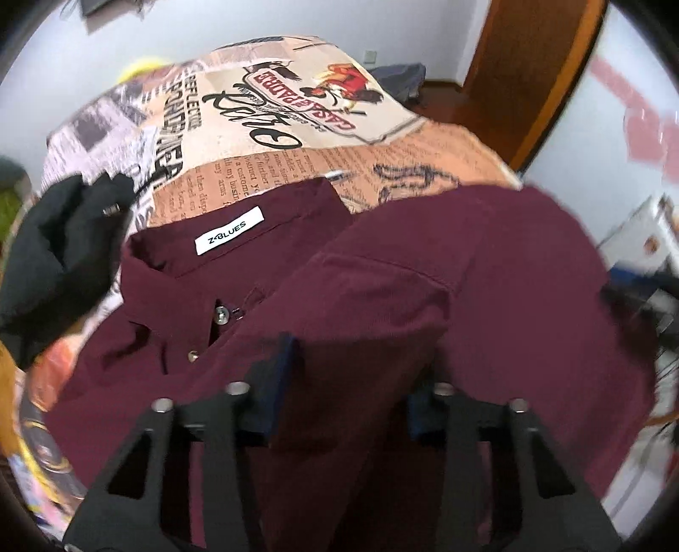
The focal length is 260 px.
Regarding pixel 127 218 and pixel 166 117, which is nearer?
pixel 127 218

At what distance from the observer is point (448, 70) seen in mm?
1421

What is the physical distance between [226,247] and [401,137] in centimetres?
28.6

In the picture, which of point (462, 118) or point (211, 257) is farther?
point (462, 118)

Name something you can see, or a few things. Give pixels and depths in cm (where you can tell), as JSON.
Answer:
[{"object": "maroon shirt", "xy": [382, 297]}, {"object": "printed newspaper-style cover", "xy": [276, 106], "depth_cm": 35.6}, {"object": "black garment", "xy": [55, 255]}]

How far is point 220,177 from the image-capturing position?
0.231 metres

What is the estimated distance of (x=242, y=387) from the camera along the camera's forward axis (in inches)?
2.99

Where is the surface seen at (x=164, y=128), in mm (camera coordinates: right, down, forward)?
(-283, -235, 301)

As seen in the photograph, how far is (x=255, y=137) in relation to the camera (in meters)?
0.266

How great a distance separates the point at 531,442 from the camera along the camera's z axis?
46 millimetres

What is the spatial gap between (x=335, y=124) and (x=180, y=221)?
0.870 feet

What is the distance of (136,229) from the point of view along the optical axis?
213mm

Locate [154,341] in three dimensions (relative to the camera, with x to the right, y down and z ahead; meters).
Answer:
(-0.136, 0.050, 0.151)

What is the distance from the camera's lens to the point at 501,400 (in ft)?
0.380

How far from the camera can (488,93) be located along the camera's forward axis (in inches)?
51.62

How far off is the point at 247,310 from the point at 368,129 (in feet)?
1.071

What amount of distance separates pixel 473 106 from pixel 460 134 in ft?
5.820

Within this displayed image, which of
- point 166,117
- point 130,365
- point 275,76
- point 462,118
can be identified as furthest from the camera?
point 462,118
